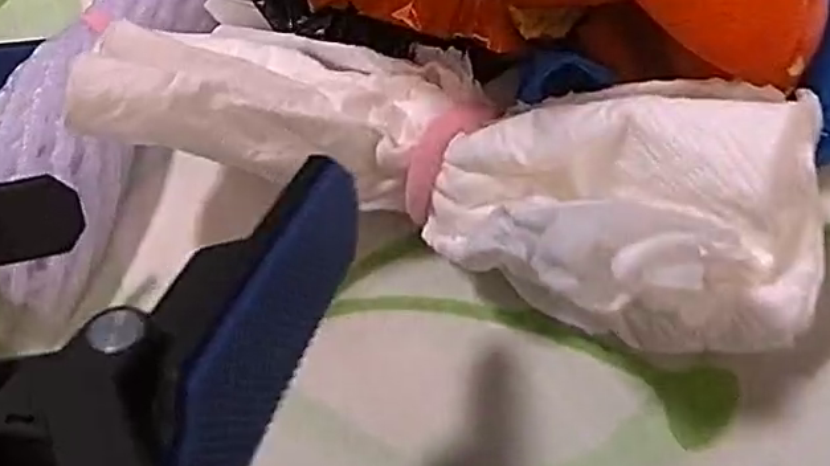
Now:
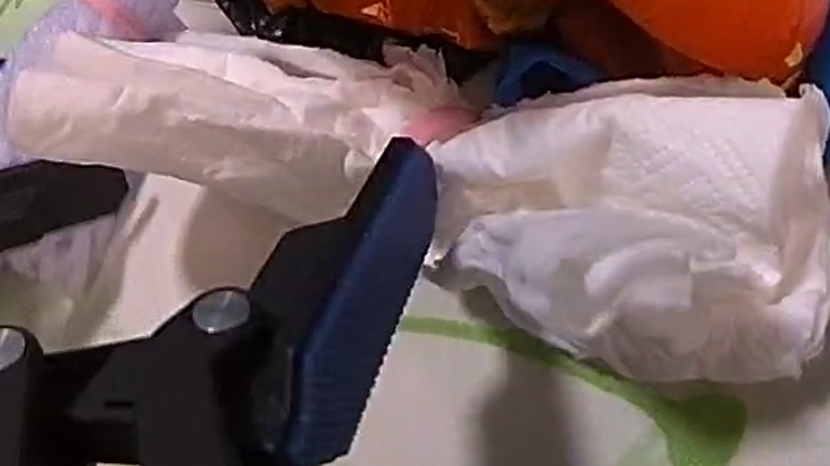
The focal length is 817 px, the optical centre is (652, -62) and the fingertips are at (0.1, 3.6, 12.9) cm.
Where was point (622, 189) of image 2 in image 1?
[633, 178]
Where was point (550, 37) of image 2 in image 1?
[572, 44]
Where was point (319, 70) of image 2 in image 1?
[355, 65]
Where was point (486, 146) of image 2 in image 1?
[512, 137]
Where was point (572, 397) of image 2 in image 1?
[575, 369]
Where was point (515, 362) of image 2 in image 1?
[521, 338]
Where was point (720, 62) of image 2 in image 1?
[734, 69]
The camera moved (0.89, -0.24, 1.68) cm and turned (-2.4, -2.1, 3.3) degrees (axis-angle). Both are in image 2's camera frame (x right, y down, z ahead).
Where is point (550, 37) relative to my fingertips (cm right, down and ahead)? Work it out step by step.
In image 1: (572, 44)
Lens distortion: small
Without the rotation = (572, 44) rotated by (2.4, 2.1, -3.3) degrees = (608, 13)
Disparity in x = 608 - 550 = 58 px
Pixels from centre = 608 - 652 = -44 px
Depth = (focal length × move right - pixels from centre × move ahead) / disparity = (817 × 0.89 - (-44) × 1.68) / 58 = (727.13 - (-73.92)) / 58 = 801.05 / 58 = 13.8 cm
Right of the camera = (x - centre x) × depth / focal length = (550 - 652) × 13.8 / 817 = -1.7 cm
Down from the camera = (y - centre y) × depth / focal length = (37 - (-62)) × 13.8 / 817 = 1.7 cm
From the fingertips = (right, down, depth) - fingertips = (-1.7, 1.7, 13.8) - (0.1, 3.6, 12.9) = (-1.8, -1.9, 0.9) cm
Is that point where the fingertips would close? maybe
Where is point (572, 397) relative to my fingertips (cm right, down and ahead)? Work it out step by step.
In image 1: (575, 369)
Lens distortion: too large to triangulate
Depth ≈ 11.2 cm
Right of the camera ≈ -1.2 cm
Down from the camera ≈ 7.1 cm
From the fingertips = (right, down, depth) - fingertips = (-1.2, 7.1, 11.2) - (0.1, 3.6, 12.9) = (-1.3, 3.5, -1.7) cm
Is that point where the fingertips would close? no
